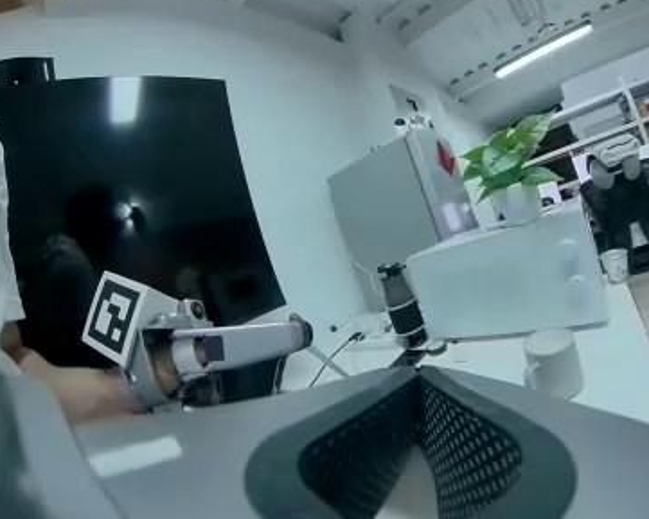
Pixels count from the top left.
Q1. Would you say the cup located at (552,363) lies more than 10 cm from where the camera is?
A) Yes
B) No
A1. A) Yes

Q2. Range to the surface at (410,264)?
A) 150.3 cm
B) 68.8 cm
A2. B) 68.8 cm

Q3. between the surface at (545,17) and the surface at (633,148) which is further from camera
A) the surface at (633,148)
B) the surface at (545,17)
A3. B) the surface at (545,17)

Q4. Seen from the camera, which is farther off, the surface at (256,338) or the surface at (432,148)?
A) the surface at (256,338)
B) the surface at (432,148)
A4. B) the surface at (432,148)

Q5. between the surface at (583,87) and the surface at (277,117) which is further from camera
A) the surface at (583,87)
B) the surface at (277,117)
A5. A) the surface at (583,87)

